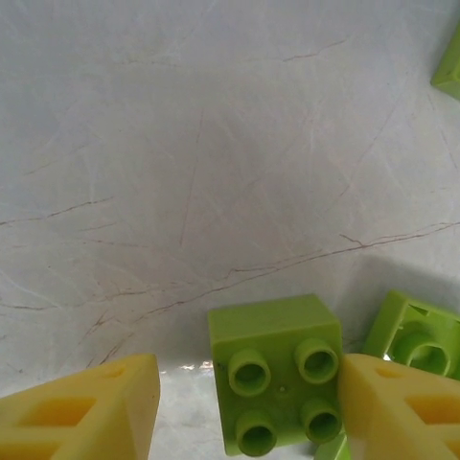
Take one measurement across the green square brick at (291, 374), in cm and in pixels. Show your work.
Real size: about 3.0 cm
Edges: (215, 385), (339, 368)
Size in pixels = sqrt((339 - 215)^2 + (385 - 368)^2) = 125 px
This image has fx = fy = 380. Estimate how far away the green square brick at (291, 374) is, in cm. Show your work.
Depth = focal length * real size / size in pixels = 380 * 3.0 / 125 = 9.1 cm
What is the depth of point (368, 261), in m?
0.108
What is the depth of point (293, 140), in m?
0.099
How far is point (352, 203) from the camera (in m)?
0.104
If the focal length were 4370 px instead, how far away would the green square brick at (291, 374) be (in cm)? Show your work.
Depth = focal length * real size / size in pixels = 4370 * 3.0 / 125 = 104.9 cm
